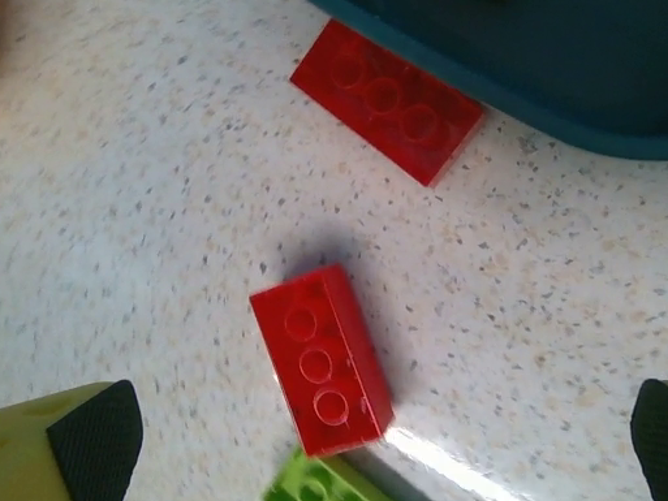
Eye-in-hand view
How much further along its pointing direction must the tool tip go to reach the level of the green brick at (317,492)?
roughly 64 mm

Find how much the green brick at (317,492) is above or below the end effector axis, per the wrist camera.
down by 114 mm

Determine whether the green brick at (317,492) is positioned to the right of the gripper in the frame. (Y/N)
N

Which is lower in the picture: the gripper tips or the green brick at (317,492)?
the green brick at (317,492)

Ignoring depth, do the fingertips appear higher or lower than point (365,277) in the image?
lower

